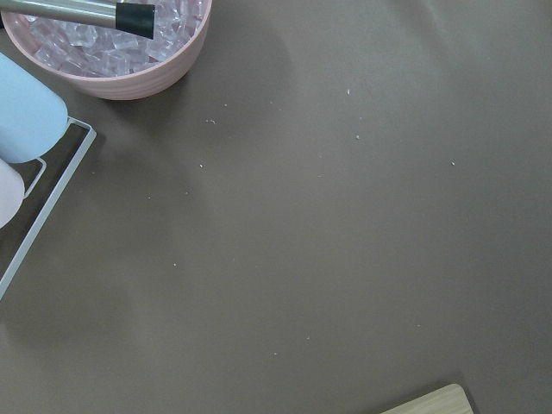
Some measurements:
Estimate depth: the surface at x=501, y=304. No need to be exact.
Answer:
about 42cm
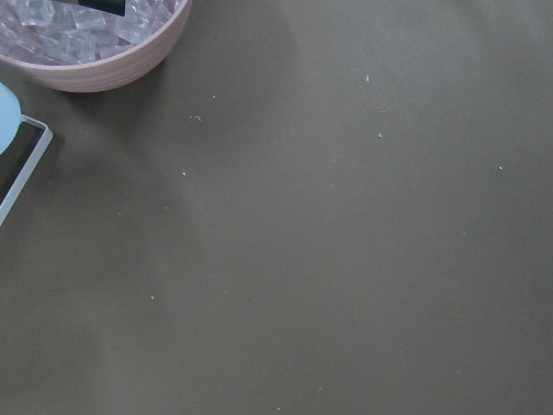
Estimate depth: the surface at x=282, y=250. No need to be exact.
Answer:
about 43cm
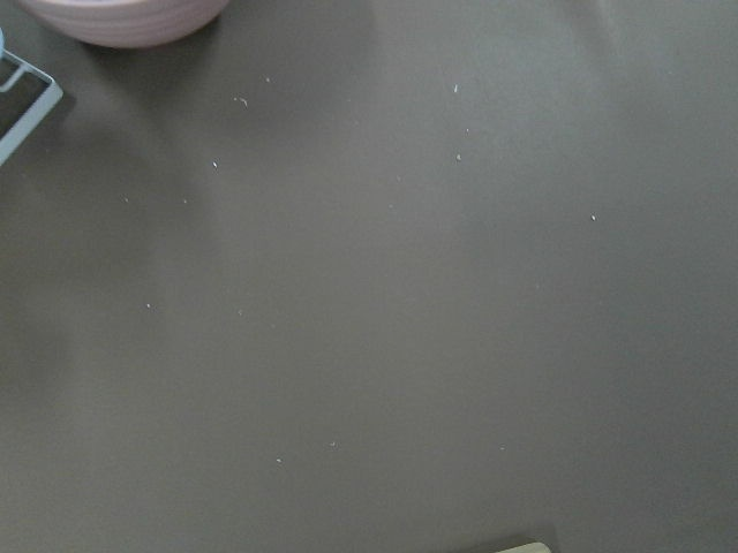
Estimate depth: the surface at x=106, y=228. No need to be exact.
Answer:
about 29cm
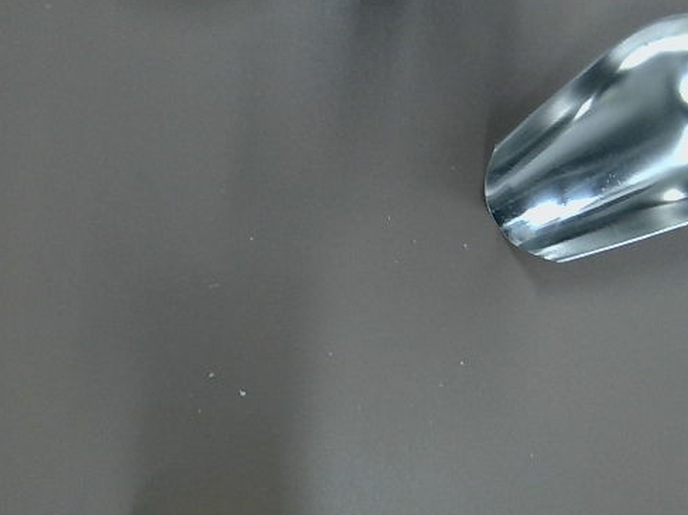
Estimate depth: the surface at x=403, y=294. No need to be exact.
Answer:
about 35cm
